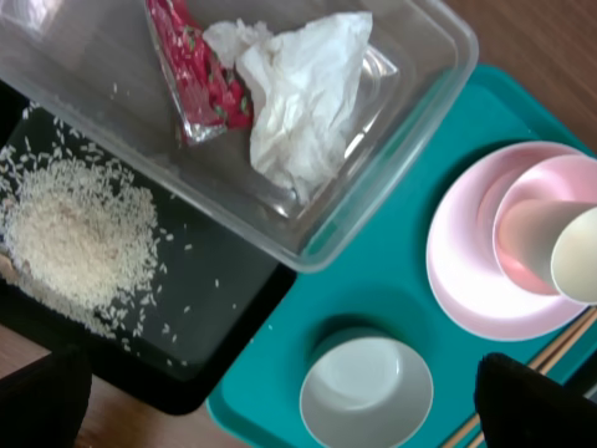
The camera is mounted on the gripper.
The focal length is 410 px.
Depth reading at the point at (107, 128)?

12.5 in

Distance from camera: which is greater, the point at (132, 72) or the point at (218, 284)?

The point at (218, 284)

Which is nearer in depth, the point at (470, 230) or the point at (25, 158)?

The point at (25, 158)

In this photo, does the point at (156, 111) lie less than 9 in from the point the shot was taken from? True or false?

False

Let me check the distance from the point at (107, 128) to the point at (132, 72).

2.0 in

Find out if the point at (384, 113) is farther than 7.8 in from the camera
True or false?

True

